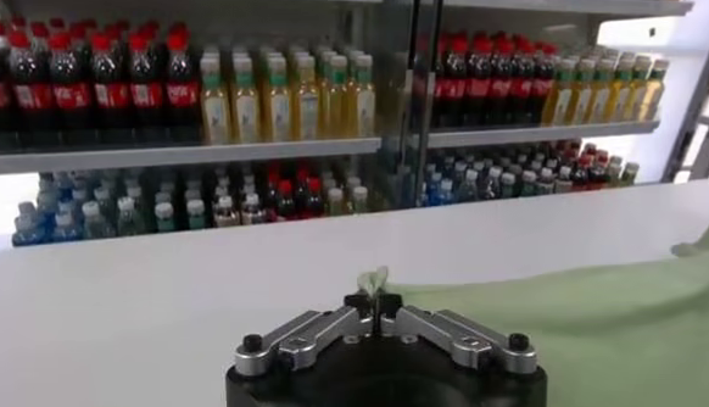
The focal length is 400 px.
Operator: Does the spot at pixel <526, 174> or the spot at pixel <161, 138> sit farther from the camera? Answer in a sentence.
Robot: Of the two, the spot at pixel <526, 174> and the spot at pixel <161, 138>, the farther is the spot at pixel <526, 174>.
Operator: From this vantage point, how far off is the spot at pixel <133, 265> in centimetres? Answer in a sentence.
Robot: From where the picture was taken, the spot at pixel <133, 265> is about 39.0 centimeters away.
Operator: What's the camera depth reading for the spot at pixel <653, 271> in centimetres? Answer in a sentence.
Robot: The depth at the spot at pixel <653, 271> is 40.3 centimeters.
